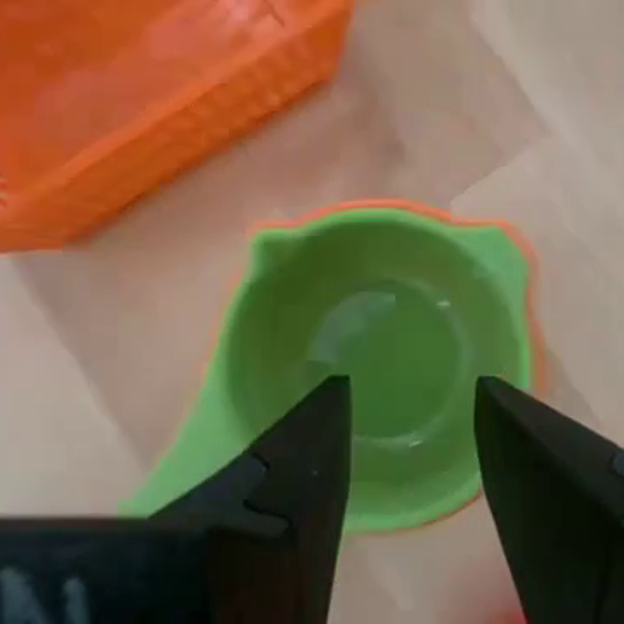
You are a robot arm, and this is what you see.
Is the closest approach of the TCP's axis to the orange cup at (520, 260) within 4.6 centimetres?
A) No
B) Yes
B
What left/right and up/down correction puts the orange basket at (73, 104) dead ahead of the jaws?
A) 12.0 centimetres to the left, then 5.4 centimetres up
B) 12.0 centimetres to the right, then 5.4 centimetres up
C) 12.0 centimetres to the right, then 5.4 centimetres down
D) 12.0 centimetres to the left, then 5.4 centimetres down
A
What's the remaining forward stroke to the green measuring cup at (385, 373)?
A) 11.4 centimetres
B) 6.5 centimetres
B
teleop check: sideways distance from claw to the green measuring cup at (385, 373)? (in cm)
0.5 centimetres to the left
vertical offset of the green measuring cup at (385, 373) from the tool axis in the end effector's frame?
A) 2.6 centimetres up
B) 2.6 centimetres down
B
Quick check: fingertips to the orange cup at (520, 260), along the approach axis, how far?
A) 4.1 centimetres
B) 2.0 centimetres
A
